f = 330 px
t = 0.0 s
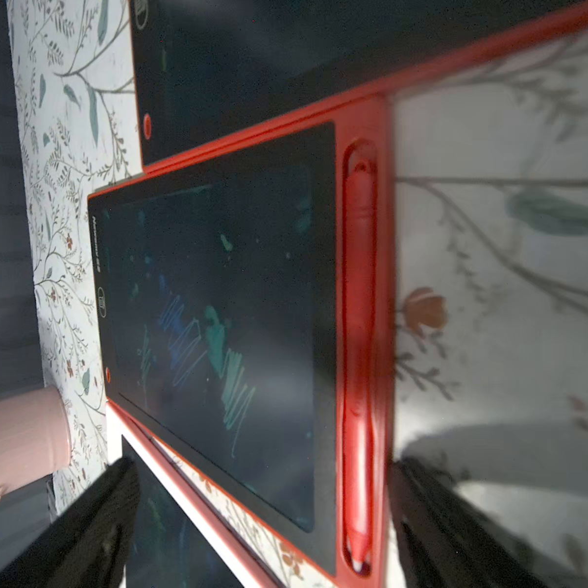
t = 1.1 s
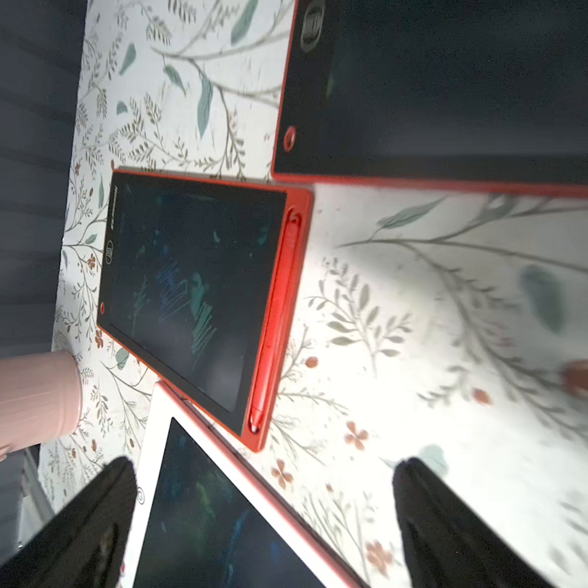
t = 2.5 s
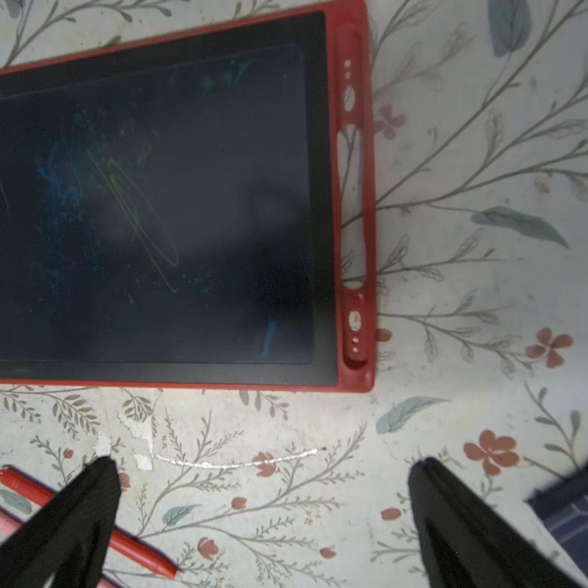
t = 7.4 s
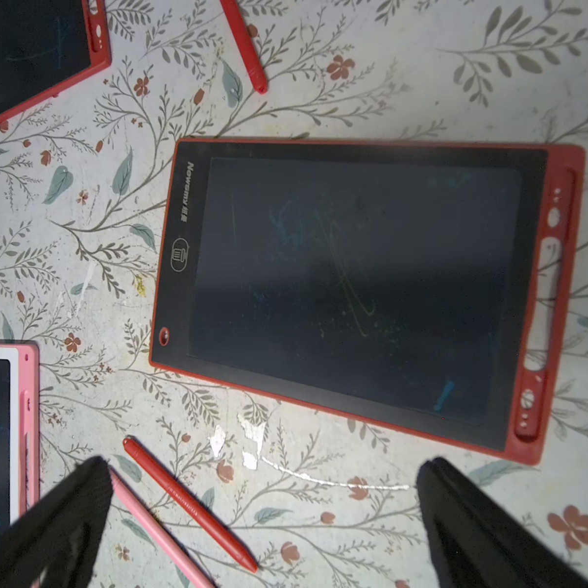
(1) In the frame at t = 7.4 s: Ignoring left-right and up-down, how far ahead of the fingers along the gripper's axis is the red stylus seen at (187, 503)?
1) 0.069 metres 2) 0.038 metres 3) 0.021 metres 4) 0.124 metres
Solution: 1
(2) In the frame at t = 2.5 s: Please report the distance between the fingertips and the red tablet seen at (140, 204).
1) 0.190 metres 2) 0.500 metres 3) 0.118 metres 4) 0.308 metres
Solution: 3
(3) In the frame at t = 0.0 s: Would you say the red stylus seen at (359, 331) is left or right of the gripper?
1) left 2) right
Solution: 2
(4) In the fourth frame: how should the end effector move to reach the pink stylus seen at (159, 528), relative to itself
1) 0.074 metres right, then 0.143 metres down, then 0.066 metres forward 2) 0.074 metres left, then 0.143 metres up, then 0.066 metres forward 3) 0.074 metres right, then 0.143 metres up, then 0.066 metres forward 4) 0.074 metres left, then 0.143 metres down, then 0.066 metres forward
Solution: 4
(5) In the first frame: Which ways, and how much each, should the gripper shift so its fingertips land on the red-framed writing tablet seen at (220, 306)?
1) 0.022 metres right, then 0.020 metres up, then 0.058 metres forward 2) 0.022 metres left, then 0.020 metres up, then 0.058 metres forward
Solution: 2
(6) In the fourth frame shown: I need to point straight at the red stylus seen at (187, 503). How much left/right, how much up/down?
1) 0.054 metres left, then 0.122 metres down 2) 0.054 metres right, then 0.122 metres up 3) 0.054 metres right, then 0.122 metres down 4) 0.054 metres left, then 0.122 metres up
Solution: 1
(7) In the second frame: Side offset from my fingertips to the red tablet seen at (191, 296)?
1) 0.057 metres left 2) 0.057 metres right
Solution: 1
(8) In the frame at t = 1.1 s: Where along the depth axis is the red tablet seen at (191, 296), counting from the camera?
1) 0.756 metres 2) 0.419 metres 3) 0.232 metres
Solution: 3
